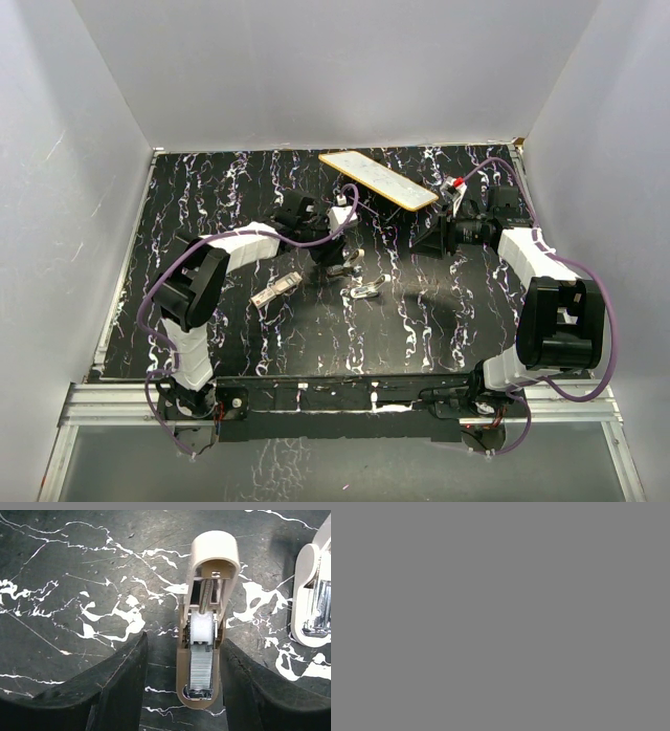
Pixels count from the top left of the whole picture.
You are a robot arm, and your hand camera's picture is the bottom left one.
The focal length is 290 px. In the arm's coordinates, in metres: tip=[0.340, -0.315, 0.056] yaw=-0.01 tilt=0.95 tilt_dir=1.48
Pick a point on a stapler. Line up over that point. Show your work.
Stapler: pixel (205, 623)
Where the gripper would land: (178, 643)
Offset right in the image ≈ 0.015 m
Offset up in the image ≈ 0.012 m
Image right, in the arm's axes = (cos(yaw), sin(yaw)) = (cos(-0.01), sin(-0.01)) = (1.000, -0.010)
Image up, in the arm's axes = (-sin(yaw), cos(yaw)) = (0.010, 1.000)
Move = offset right · image right + offset up · image up = 0.015 · (1.000, -0.010) + 0.012 · (0.010, 1.000) = (0.015, 0.012) m
Goal = tip + move = (0.340, -0.315) + (0.015, 0.012) = (0.355, -0.303) m
Length of the move = √(0.015² + 0.012²) = 0.019 m
Lined up to begin with (within 0.02 m)? 0.019 < 0.02, so yes
